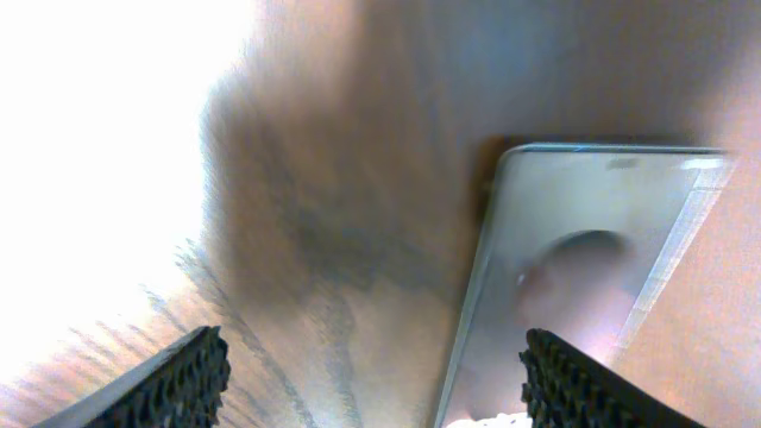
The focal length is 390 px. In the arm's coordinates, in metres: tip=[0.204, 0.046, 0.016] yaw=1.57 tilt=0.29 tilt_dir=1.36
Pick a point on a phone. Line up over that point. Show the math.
Phone: at (601, 206)
Going straight down, the gripper lands at: (352, 274)
Error right in the picture ≈ 0.087 m
Error up in the picture ≈ 0.014 m
Picture right, in the arm's axes = (cos(yaw), sin(yaw)) = (cos(1.57), sin(1.57)) = (0.001, 1.000)
Picture up, in the arm's axes = (-sin(yaw), cos(yaw)) = (-1.000, 0.001)
Move = error right × picture right + error up × picture up = 0.087 × (0.001, 1.000) + 0.014 × (-1.000, 0.001) = (-0.014, 0.087) m
Target = tip + move = (0.204, 0.046) + (-0.014, 0.087) = (0.190, 0.133) m
Distance to move = √((-0.014)² + 0.087²) = 0.088 m
Lined up to begin with (within 0.02 m)? 0.088 ≥ 0.02, so no
